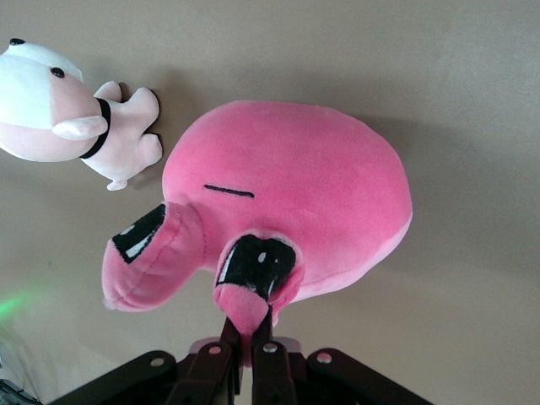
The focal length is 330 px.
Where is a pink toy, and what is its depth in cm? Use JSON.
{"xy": [288, 197], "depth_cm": 15.8}
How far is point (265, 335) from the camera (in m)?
0.130
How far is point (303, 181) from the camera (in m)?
0.162
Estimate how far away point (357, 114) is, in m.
0.321
